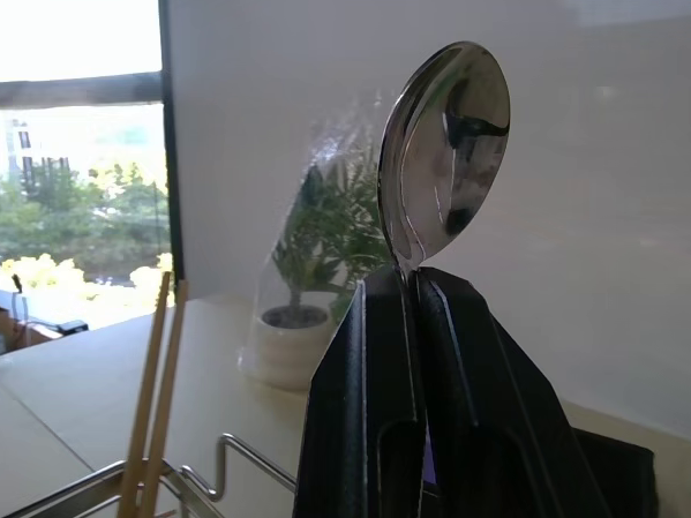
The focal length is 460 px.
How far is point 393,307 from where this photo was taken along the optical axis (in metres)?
0.076

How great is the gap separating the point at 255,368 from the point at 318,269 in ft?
0.480

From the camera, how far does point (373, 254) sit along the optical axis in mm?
485

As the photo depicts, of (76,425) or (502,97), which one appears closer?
(502,97)

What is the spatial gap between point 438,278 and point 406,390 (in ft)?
0.098

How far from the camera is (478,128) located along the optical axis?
11.2cm

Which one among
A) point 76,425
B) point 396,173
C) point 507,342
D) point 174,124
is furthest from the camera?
point 174,124

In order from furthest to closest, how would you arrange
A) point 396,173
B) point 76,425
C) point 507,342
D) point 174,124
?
point 174,124, point 76,425, point 396,173, point 507,342

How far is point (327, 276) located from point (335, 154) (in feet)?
0.449

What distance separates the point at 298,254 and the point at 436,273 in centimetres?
46.0

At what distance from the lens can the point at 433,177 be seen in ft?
0.350

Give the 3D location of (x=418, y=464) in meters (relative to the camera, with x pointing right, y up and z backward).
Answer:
(0.010, -0.028, -0.062)

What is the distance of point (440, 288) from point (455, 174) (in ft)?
0.137

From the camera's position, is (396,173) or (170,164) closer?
(396,173)

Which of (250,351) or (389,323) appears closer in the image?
(389,323)

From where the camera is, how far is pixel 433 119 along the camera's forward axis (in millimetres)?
101

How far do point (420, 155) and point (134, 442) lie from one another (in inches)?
7.36

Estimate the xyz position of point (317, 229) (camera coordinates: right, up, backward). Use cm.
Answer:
(-3.1, 3.4, -52.3)

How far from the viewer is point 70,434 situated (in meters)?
0.479

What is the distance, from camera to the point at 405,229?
4.03 inches

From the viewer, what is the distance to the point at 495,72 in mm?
111

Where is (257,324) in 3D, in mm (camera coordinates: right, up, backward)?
(-107, -81, -562)

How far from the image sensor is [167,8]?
35.83 inches
